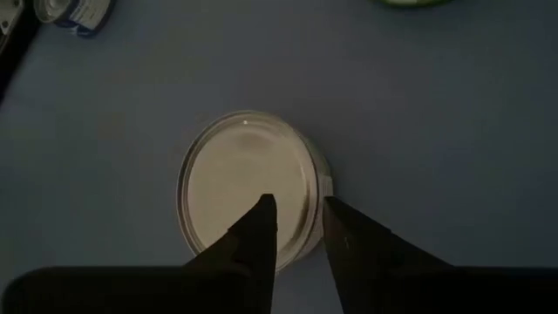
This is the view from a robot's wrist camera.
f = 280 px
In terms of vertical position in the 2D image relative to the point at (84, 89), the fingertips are further down.
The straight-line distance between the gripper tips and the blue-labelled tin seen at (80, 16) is 30.0 centimetres.
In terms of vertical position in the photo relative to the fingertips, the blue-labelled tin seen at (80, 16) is further up.
